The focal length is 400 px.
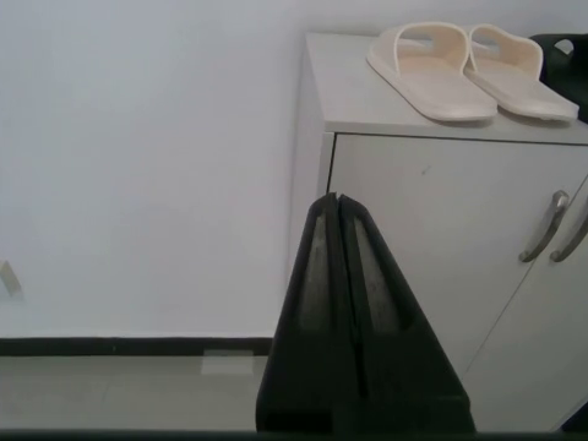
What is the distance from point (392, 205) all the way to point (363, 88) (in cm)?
9.8

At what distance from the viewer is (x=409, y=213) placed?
1.094ft

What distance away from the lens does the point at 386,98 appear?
1.019 ft

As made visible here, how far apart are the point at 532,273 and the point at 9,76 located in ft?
2.065

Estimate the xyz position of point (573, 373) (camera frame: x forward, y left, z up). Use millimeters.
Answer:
(517, -378, -206)

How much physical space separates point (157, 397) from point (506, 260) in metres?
0.662

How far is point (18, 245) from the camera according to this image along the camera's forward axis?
24.63 inches

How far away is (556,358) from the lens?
49.0cm

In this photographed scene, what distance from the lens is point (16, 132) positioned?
0.520m

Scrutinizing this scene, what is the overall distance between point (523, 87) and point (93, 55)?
0.459 metres

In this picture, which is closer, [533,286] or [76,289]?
[533,286]

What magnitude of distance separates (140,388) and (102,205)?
1.249 feet

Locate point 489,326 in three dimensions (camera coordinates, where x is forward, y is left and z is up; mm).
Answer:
(438, -220, -120)

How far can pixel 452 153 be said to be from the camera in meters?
0.301

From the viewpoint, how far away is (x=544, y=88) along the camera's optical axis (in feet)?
1.032

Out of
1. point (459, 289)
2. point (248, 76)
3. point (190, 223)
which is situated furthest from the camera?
point (190, 223)

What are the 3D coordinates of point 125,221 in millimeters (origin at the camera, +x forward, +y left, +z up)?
(611, 257, -1)

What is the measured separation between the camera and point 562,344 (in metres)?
0.472

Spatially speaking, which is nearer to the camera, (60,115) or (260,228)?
(60,115)

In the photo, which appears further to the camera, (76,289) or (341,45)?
(76,289)

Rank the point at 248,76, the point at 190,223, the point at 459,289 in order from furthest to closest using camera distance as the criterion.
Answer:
the point at 190,223
the point at 248,76
the point at 459,289

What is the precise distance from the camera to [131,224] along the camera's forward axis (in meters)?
0.615

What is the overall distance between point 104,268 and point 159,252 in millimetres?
101
